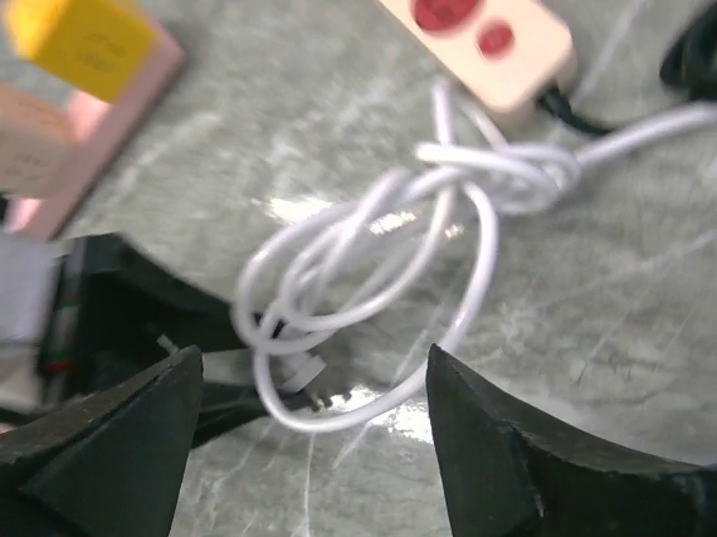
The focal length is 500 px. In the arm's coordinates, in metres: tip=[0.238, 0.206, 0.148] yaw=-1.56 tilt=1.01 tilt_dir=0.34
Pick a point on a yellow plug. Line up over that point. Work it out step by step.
Yellow plug: at (88, 43)
Going straight down, the gripper lands at: (438, 346)
Gap right in the picture ≈ -0.194 m
Gap up in the picture ≈ 0.186 m
Picture right, in the arm's axes = (cos(yaw), sin(yaw)) = (cos(-1.56), sin(-1.56)) = (0.011, -1.000)
Picture up, in the arm's axes = (-sin(yaw), cos(yaw)) = (1.000, 0.011)
Move = gap right × picture right + gap up × picture up = -0.194 × (0.011, -1.000) + 0.186 × (1.000, 0.011) = (0.184, 0.196) m
Target = tip + move = (0.238, 0.206) + (0.184, 0.196) = (0.422, 0.402) m
Length of the move = √(0.184² + 0.196²) = 0.269 m
Lined up before moving (within 0.02 m)? 0.269 ≥ 0.02, so no
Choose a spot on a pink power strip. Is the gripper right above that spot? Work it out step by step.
Pink power strip: at (102, 125)
Going straight down, the gripper lands at: (438, 346)
Gap right in the picture ≈ -0.232 m
Gap up in the picture ≈ 0.157 m
Picture right, in the arm's axes = (cos(yaw), sin(yaw)) = (cos(-1.56), sin(-1.56)) = (0.011, -1.000)
Picture up, in the arm's axes = (-sin(yaw), cos(yaw)) = (1.000, 0.011)
Move = gap right × picture right + gap up × picture up = -0.232 × (0.011, -1.000) + 0.157 × (1.000, 0.011) = (0.154, 0.234) m
Target = tip + move = (0.238, 0.206) + (0.154, 0.234) = (0.392, 0.440) m
Length of the move = √(0.154² + 0.234²) = 0.280 m
Lined up (within 0.02 m)? 0.280 ≥ 0.02, so no
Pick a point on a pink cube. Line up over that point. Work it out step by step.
Pink cube: at (5, 138)
Going straight down, the gripper lands at: (438, 346)
Gap right in the picture ≈ -0.262 m
Gap up in the picture ≈ 0.135 m
Picture right, in the arm's axes = (cos(yaw), sin(yaw)) = (cos(-1.56), sin(-1.56)) = (0.011, -1.000)
Picture up, in the arm's axes = (-sin(yaw), cos(yaw)) = (1.000, 0.011)
Move = gap right × picture right + gap up × picture up = -0.262 × (0.011, -1.000) + 0.135 × (1.000, 0.011) = (0.132, 0.263) m
Target = tip + move = (0.238, 0.206) + (0.132, 0.263) = (0.370, 0.469) m
Length of the move = √(0.132² + 0.263²) = 0.294 m
Lined up before moving (within 0.02 m)? 0.294 ≥ 0.02, so no
